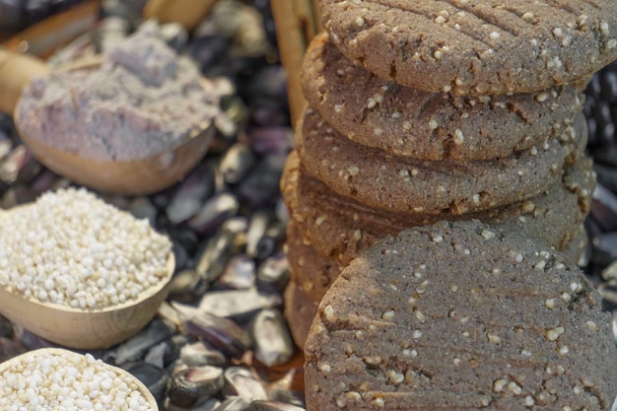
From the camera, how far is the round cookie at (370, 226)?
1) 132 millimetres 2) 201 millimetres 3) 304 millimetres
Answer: 2
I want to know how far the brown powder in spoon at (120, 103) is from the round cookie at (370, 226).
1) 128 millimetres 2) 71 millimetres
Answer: 2
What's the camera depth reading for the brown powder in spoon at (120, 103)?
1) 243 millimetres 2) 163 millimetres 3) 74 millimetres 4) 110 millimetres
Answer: 1
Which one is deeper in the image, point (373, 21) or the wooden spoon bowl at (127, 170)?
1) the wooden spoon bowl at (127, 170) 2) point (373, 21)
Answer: 1
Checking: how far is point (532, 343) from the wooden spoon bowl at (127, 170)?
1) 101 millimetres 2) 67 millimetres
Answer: 1
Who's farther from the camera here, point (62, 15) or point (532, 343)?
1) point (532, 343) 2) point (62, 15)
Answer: 2
